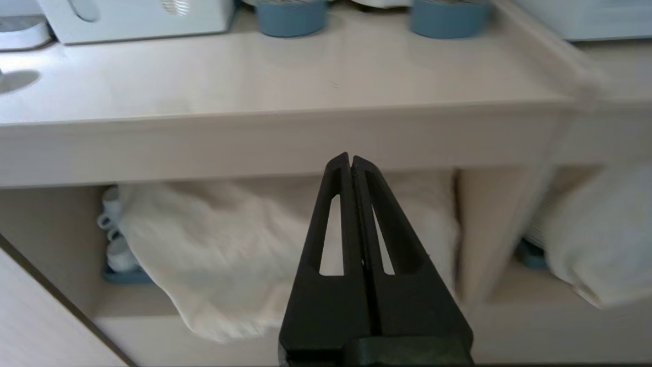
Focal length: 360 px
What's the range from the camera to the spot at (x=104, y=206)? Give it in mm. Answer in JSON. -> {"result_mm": 790}
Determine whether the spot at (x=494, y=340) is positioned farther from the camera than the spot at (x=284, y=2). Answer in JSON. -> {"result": true}
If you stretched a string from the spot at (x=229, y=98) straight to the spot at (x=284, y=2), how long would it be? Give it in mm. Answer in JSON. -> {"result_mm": 222}
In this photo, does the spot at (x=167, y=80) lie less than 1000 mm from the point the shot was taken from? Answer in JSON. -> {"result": true}
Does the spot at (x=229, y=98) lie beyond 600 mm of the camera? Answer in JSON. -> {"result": false}
